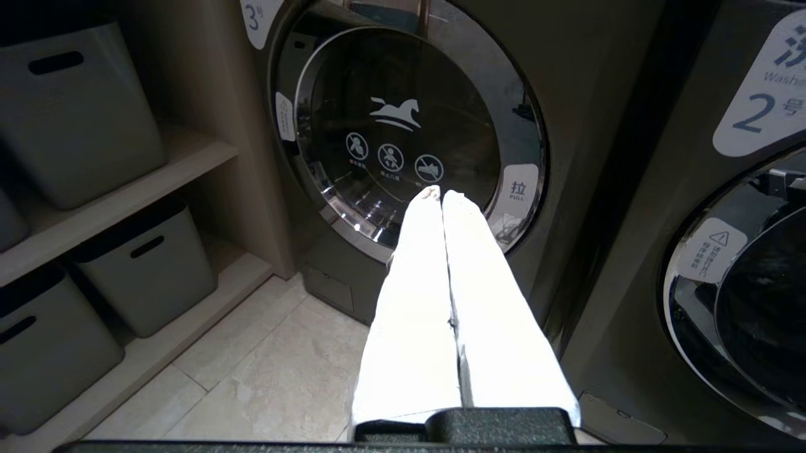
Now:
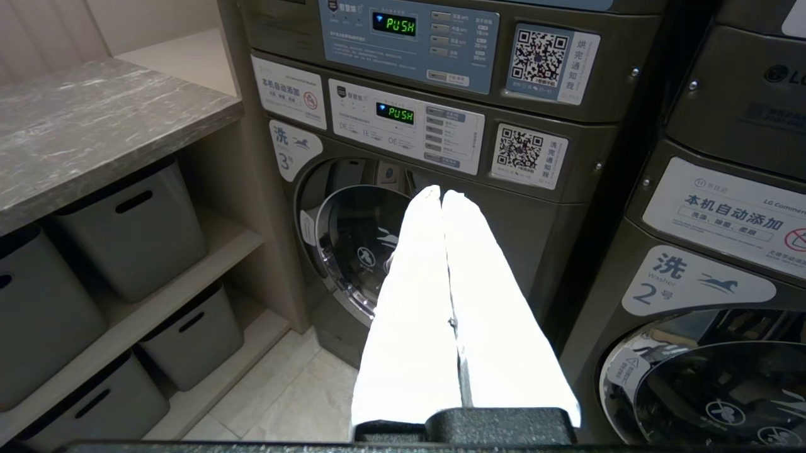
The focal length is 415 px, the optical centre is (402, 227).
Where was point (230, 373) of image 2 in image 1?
[200, 319]
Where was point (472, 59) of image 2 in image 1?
out of view
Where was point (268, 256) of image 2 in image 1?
[243, 178]
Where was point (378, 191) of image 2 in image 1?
[371, 34]
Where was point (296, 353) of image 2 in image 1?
[279, 300]
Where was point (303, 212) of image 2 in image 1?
[279, 95]
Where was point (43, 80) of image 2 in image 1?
out of view
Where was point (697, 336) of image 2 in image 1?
out of view
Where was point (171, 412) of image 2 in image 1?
[126, 360]
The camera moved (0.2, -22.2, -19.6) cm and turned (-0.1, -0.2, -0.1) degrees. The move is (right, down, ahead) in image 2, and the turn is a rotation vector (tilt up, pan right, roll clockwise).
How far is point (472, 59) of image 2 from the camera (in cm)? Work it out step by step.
Same point in image 1: out of view, so can't triangulate
Depth ≈ 54.9 cm
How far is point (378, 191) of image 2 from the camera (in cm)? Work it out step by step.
Same point in image 1: (371, 34)
Lens distortion: small
With the camera's turn undone = (371, 34) rotated by (0.1, 0.2, 0.1) degrees = (373, 33)
Shift in y = 33 - 191 = -158 px
Pixels from centre = 33 - 227 = -194 px
Depth = (focal length · move down - pixels from centre · move ahead) / shift = (415 · (-22.2) - (-194) · (-19.6)) / (-158) = (-9213 - 3802.4) / (-158) = -13015.4 / (-158) = 82.4 cm
